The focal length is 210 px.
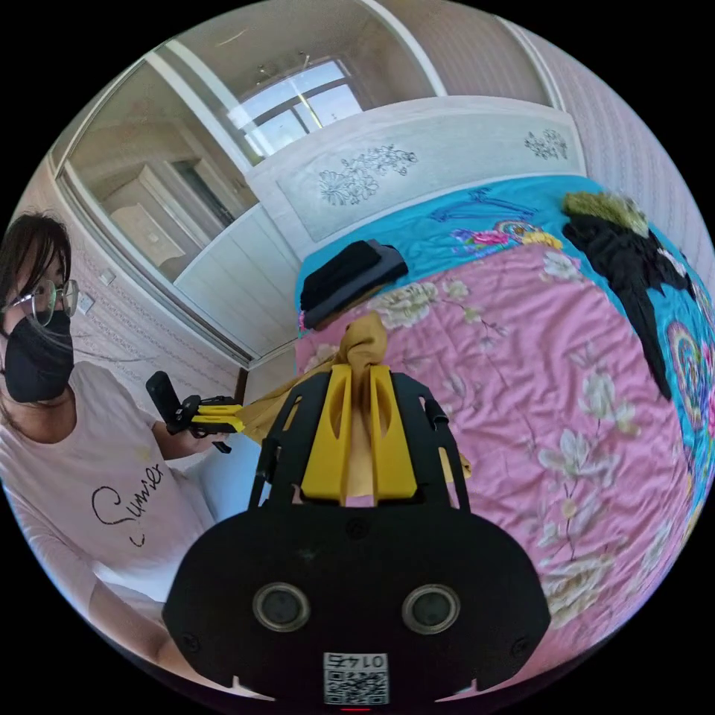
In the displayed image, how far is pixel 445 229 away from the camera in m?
0.69

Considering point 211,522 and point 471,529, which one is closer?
point 471,529

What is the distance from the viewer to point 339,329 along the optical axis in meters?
0.62

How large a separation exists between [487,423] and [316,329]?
1.760 feet

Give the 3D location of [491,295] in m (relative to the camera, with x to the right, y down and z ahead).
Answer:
(0.341, -0.179, 0.456)

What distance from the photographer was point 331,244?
94.5cm

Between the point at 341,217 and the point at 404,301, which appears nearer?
the point at 404,301

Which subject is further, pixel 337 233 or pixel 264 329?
pixel 264 329

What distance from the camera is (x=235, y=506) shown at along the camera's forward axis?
42.4cm

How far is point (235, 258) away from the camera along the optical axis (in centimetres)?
108.5

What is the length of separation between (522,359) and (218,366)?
196.2cm

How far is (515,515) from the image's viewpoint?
0.24 m

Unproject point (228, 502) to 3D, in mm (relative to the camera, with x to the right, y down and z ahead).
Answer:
(-344, 360, 420)

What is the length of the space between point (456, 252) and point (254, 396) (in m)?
1.80

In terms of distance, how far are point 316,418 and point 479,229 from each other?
904 mm

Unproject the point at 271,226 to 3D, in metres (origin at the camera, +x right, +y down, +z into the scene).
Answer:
(-0.491, -0.780, 0.972)

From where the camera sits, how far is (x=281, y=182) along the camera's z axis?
71.7 centimetres

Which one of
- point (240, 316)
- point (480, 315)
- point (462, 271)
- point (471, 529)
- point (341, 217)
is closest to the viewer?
point (471, 529)

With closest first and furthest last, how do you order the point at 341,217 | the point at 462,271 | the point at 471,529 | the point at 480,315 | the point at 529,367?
the point at 471,529 < the point at 529,367 < the point at 480,315 < the point at 462,271 < the point at 341,217

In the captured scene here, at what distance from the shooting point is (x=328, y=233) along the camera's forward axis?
93.3 centimetres

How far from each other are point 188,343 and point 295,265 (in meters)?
1.04

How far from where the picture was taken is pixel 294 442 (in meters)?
0.07

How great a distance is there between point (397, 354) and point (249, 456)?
0.48 m
